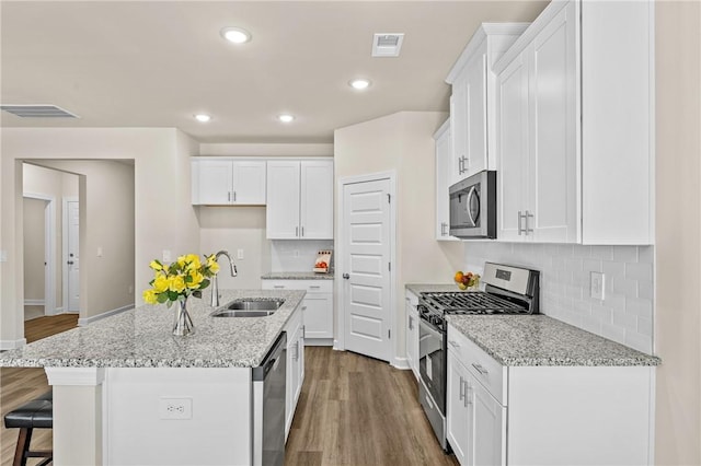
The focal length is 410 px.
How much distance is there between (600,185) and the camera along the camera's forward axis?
1616 mm

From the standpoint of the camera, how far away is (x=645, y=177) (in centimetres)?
163

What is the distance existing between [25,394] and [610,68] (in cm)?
467

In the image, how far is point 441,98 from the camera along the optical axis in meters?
3.85

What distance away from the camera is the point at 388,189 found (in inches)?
172

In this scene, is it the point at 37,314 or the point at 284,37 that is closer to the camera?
the point at 284,37

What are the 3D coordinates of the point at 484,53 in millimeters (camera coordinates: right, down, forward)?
(815, -1094, 2496)

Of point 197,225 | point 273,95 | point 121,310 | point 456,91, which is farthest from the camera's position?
point 121,310

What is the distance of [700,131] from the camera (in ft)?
4.64

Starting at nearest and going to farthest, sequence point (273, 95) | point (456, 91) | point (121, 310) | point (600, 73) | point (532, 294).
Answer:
point (600, 73) < point (532, 294) < point (456, 91) < point (273, 95) < point (121, 310)

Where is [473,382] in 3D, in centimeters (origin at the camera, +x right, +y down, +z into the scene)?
(60, 73, 200)

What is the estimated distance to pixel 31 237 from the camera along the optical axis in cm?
736

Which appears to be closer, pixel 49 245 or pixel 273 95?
pixel 273 95

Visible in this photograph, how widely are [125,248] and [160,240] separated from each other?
8.36ft

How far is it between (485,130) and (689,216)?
1201 mm

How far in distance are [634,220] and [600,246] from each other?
365mm

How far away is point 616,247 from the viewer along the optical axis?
73.1 inches

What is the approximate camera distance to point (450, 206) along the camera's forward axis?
10.3 feet

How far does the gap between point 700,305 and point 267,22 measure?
8.21 feet

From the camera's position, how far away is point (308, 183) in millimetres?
5289

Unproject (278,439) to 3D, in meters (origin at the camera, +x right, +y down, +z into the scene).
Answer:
(-0.37, 1.06, 2.12)

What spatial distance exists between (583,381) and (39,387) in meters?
4.26

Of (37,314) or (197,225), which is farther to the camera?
(37,314)
